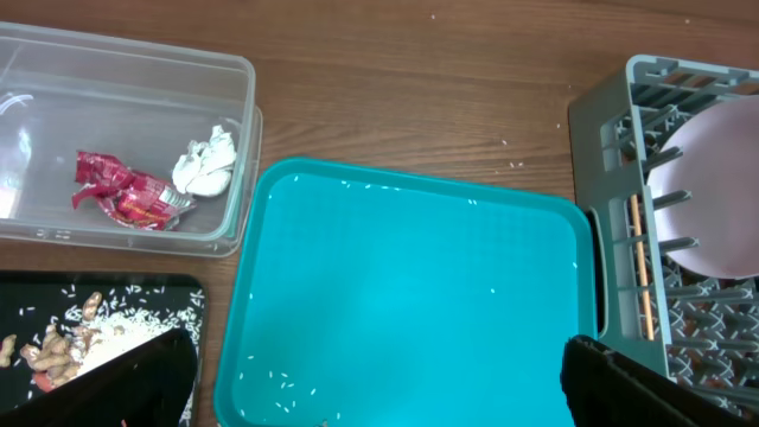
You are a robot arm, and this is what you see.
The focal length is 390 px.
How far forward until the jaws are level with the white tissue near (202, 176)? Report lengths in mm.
311 mm.
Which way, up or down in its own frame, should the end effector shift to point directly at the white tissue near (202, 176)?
Down.
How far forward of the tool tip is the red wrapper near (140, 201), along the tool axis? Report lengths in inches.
11.9 in.
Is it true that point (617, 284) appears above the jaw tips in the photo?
Yes.
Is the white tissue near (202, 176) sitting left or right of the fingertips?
Left.
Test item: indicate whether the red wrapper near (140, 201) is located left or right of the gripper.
Left.
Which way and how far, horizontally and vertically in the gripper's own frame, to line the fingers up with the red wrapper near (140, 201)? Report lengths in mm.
Left by 257 mm / down by 95 mm.
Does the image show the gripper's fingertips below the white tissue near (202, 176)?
Yes.
